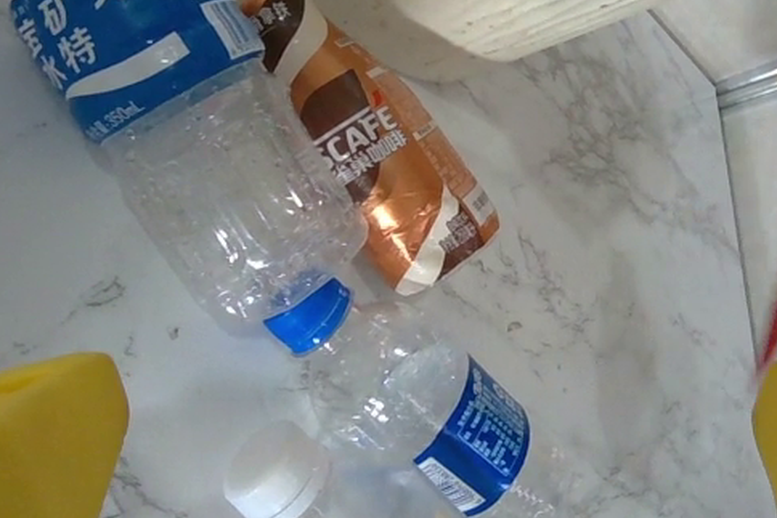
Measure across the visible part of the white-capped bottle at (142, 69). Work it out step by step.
Real size ≈ 5.9 cm
Endpoints: (72, 115), (238, 8)
Size in pixels = sqrt((238 - 72)^2 + (115 - 8)^2) = 197 px
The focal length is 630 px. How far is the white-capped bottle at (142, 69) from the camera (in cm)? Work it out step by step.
Depth = focal length * real size / size in pixels = 630 * 5.9 / 197 = 18.9 cm
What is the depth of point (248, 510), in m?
0.189
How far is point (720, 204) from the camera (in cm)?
69.0
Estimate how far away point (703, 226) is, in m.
0.638
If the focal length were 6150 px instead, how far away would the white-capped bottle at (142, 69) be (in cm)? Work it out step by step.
Depth = focal length * real size / size in pixels = 6150 * 5.9 / 197 = 184.2 cm
